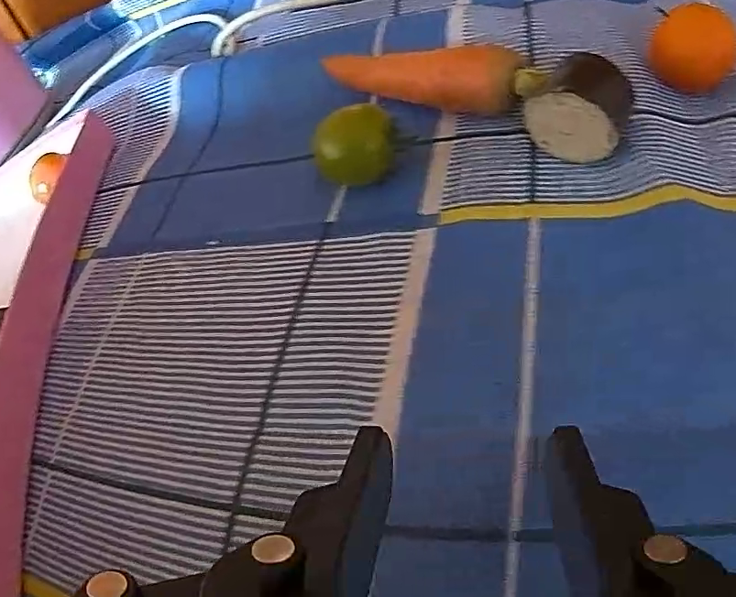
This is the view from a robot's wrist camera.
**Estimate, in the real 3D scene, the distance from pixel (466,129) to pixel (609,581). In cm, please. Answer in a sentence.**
Pixel (609,581) lies at a distance from pixel (466,129) of about 19.4 centimeters.

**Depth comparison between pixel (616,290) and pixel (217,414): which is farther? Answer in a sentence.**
Of the two, pixel (616,290) and pixel (217,414), the farther is pixel (217,414).

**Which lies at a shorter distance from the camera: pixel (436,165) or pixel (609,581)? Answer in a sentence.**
Looking at pixel (436,165) and pixel (609,581), the camera sits closer to pixel (609,581).

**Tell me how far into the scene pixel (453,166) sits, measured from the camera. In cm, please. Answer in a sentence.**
From the lens, pixel (453,166) is about 21.5 centimeters away.

